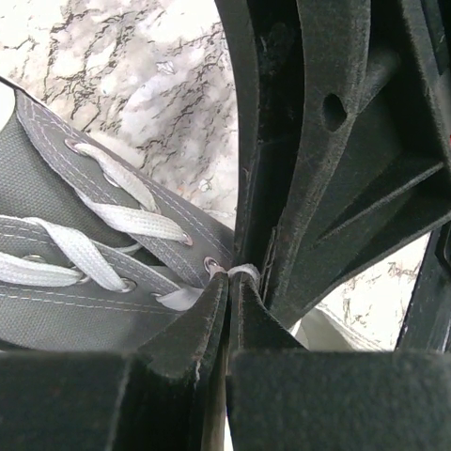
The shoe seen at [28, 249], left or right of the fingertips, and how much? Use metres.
left by 0.063
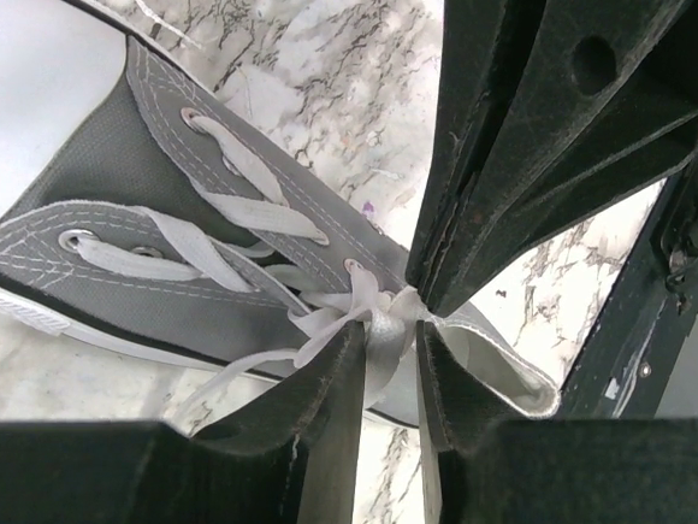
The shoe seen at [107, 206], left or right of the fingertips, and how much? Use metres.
left by 0.072
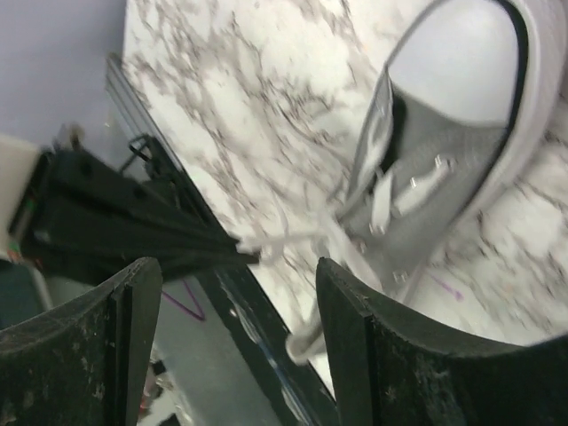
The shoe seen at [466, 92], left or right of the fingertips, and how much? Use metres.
right by 0.103
